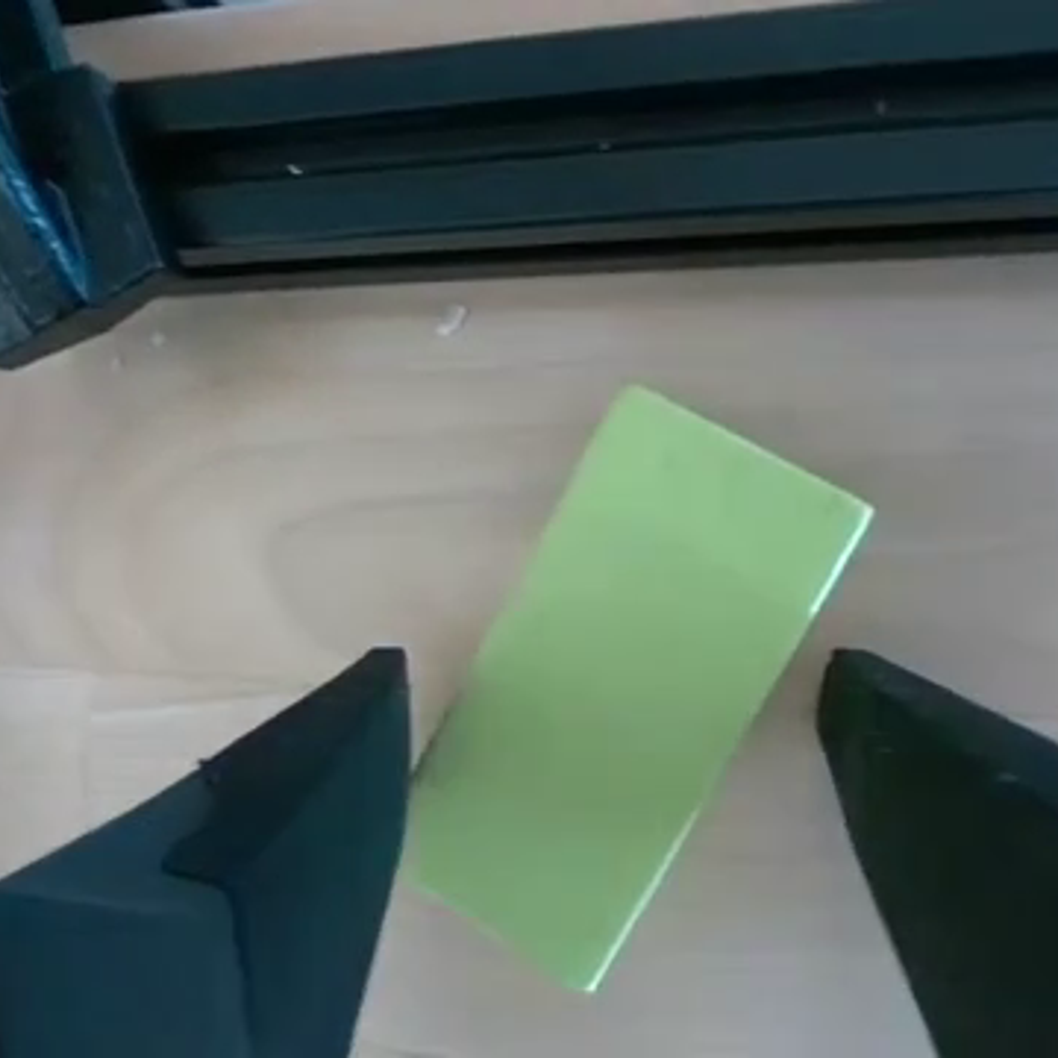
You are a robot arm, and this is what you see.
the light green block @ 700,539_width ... 2.7 centimeters
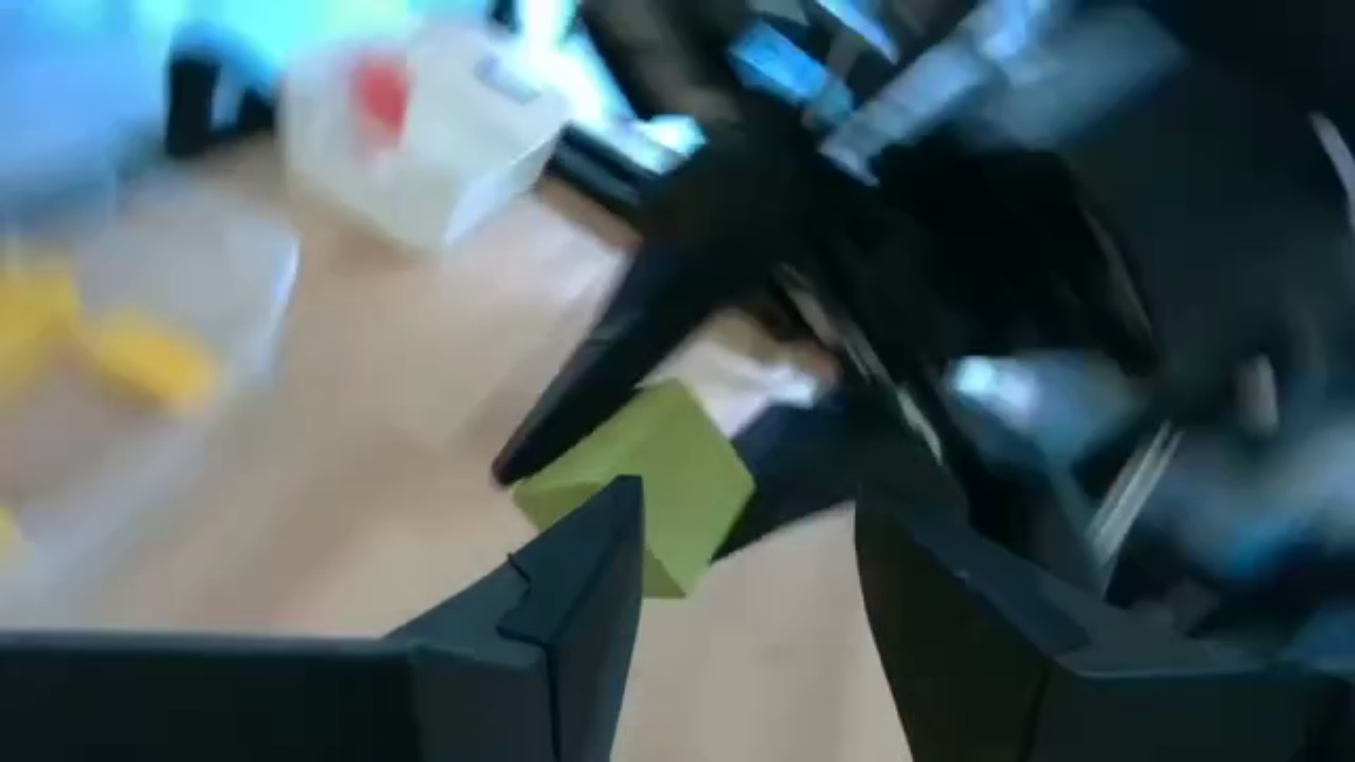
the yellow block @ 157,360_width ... 3.4 centimeters
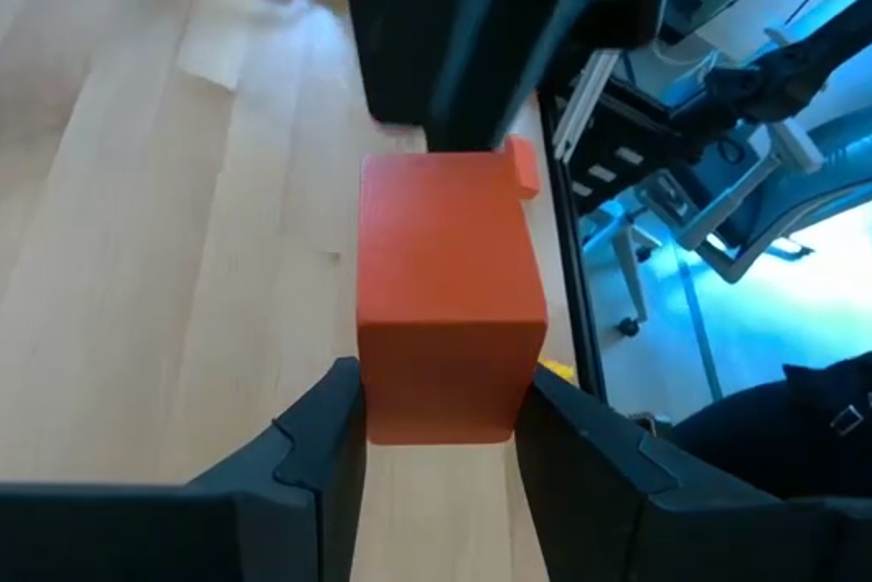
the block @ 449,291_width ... 3.0 centimeters
